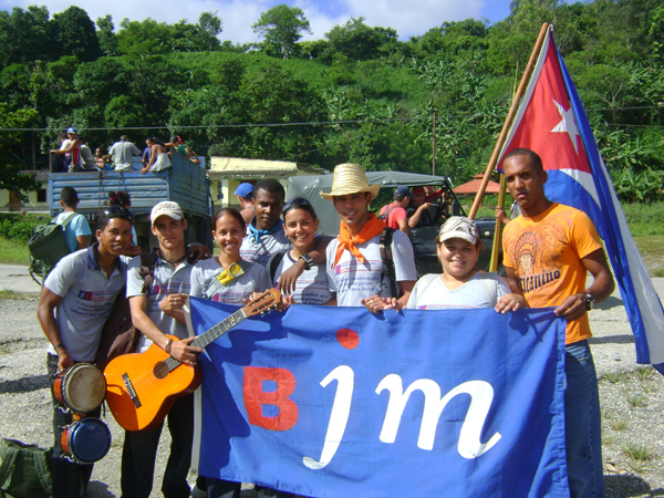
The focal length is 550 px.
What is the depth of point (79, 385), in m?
3.10
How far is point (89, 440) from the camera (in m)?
3.06
